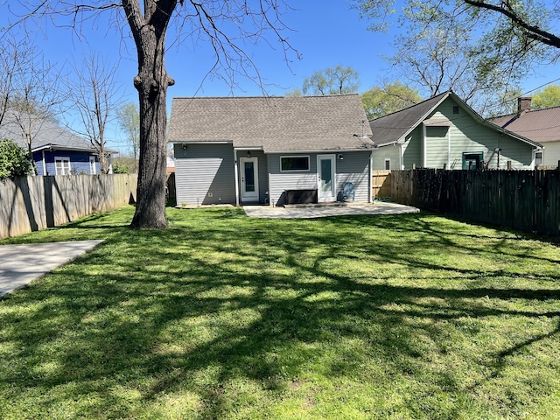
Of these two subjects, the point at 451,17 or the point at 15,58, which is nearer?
the point at 451,17

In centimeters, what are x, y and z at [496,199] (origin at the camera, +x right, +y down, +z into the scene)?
(571, -27, 923)

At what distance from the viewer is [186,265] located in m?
5.61

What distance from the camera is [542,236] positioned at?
297 inches

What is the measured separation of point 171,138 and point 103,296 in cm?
1258

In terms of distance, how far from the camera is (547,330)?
3299 mm

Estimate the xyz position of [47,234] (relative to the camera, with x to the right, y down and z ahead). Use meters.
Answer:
(-5.70, 0.61, 8.59)

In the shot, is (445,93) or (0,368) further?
(445,93)

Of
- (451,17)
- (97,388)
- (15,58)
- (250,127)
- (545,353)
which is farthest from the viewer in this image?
(250,127)

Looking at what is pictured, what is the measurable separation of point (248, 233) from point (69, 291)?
15.3 ft

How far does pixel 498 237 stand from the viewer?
7.68m

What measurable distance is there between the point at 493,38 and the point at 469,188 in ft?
15.1

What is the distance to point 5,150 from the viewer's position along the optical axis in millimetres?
8469

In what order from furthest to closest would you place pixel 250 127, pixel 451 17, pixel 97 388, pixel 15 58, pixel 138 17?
pixel 250 127 → pixel 15 58 → pixel 451 17 → pixel 138 17 → pixel 97 388

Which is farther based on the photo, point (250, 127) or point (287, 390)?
point (250, 127)

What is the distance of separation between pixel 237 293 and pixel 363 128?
1443 centimetres

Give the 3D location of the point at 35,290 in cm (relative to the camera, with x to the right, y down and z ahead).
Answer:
(-311, 102, 445)

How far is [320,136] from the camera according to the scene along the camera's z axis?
16.7 m

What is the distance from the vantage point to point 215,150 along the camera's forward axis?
16344mm

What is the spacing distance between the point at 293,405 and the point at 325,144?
45.3 ft

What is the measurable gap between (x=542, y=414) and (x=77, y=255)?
6501 millimetres

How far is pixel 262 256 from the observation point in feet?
20.3

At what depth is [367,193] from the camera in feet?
51.9
